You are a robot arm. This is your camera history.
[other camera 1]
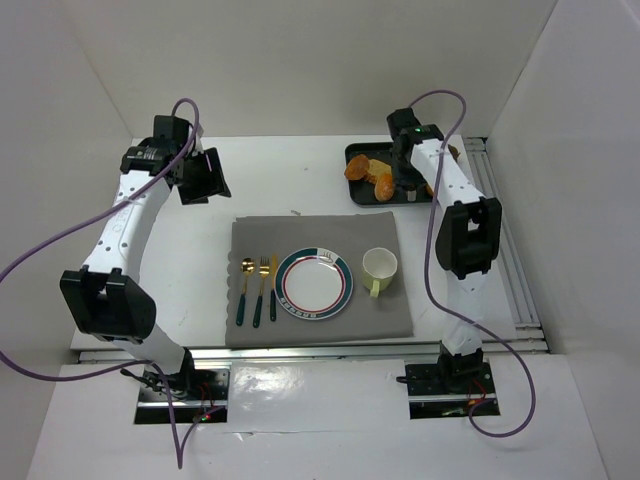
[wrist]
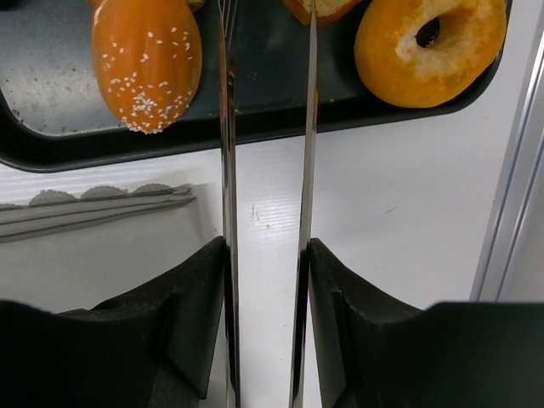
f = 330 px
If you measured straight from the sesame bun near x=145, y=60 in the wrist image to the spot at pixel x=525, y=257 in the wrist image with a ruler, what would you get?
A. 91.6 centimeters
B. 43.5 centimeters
B

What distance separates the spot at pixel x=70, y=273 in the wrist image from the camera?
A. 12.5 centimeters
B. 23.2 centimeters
B

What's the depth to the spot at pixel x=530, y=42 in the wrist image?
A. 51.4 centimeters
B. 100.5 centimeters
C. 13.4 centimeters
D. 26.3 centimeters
D

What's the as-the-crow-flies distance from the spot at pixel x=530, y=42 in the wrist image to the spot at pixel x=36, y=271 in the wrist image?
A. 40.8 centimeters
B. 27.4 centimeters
A

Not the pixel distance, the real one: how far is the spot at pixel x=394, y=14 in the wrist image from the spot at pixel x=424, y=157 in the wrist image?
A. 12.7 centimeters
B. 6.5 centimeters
A

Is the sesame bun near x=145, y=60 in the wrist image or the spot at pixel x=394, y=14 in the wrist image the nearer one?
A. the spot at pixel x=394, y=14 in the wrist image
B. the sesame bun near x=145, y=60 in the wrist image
B

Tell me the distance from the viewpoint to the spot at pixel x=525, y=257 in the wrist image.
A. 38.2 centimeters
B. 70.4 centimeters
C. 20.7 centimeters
A

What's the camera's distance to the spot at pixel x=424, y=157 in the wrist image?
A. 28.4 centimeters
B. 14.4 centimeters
A

